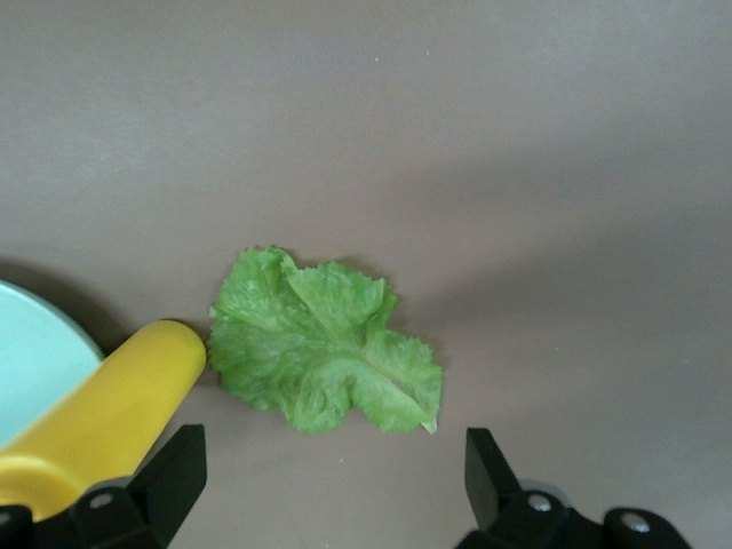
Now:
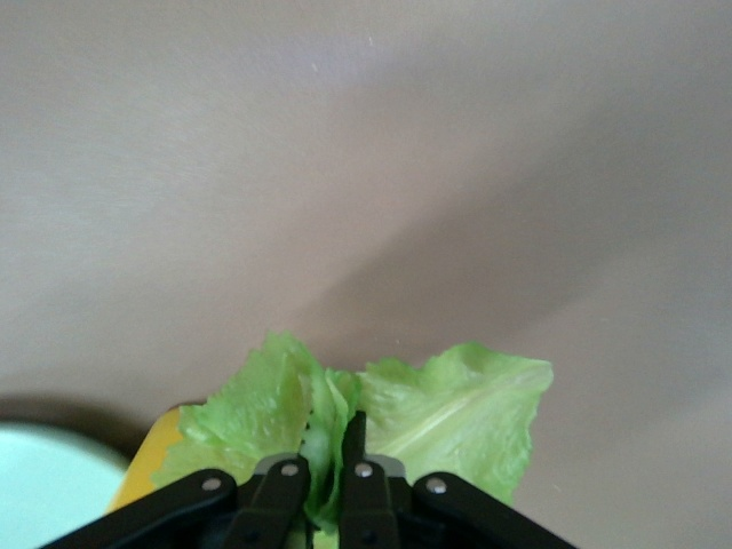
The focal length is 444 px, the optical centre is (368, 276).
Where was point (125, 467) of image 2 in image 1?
[101, 356]
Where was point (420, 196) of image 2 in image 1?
[432, 193]
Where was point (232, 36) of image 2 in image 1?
[321, 16]
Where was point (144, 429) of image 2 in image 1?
[127, 331]
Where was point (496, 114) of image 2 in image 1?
[512, 145]
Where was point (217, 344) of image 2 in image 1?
[220, 271]
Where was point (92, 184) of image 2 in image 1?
[163, 99]
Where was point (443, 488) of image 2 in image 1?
on the gripper
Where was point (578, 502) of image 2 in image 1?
hidden
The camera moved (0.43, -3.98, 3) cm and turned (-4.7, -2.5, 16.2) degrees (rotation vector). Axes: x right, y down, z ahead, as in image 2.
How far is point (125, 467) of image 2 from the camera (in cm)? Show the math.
In image 1: (101, 356)
Lens distortion: small
Corrected for the turn = (101, 356) rotated by (4.7, 2.5, -16.2) degrees = (157, 383)
Shift in y = 383 - 467 = -84 px
Pixels from centre = 383 - 276 = 107 px
Depth = (focal length * move down - pixels from centre * move ahead) / shift = (444 * (-3.98) - 107 * 3) / (-84) = (-1767.12 - 321) / (-84) = -2088.12 / (-84) = 24.9 cm
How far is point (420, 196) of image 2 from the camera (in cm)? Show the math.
In image 1: (432, 193)
Lens distortion: small
Corrected for the turn = (432, 193) rotated by (4.7, 2.5, -16.2) degrees = (422, 137)
Shift in y = 137 - 196 = -59 px
Pixels from centre = 137 - 276 = -139 px
Depth = (focal length * move down - pixels from centre * move ahead) / shift = (444 * (-3.98) - (-139) * 3) / (-59) = (-1767.12 - (-417)) / (-59) = -1350.12 / (-59) = 22.9 cm
